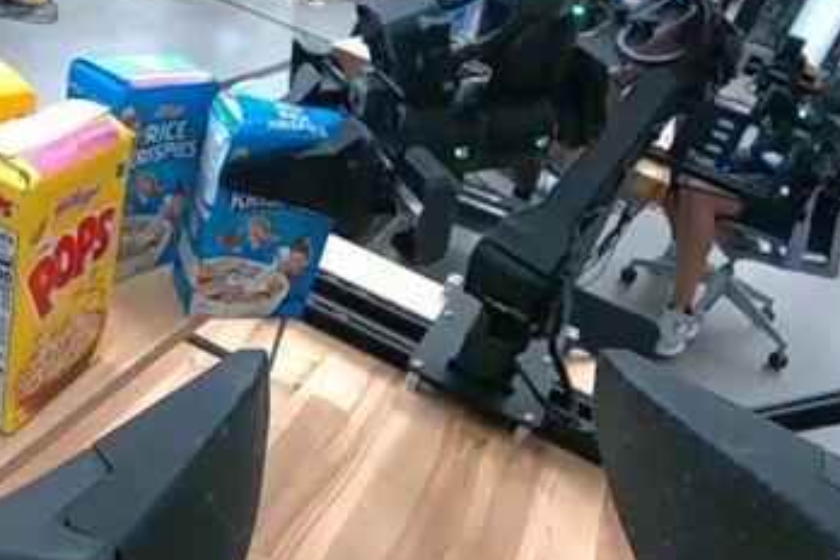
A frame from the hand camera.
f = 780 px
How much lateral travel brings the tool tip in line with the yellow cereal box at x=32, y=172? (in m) Left 0.136 metres
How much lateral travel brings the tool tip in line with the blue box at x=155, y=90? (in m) Left 0.123 metres
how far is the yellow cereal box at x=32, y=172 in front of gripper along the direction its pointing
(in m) 0.183 metres
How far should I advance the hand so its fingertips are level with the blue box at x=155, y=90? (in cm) 31.2 centimetres
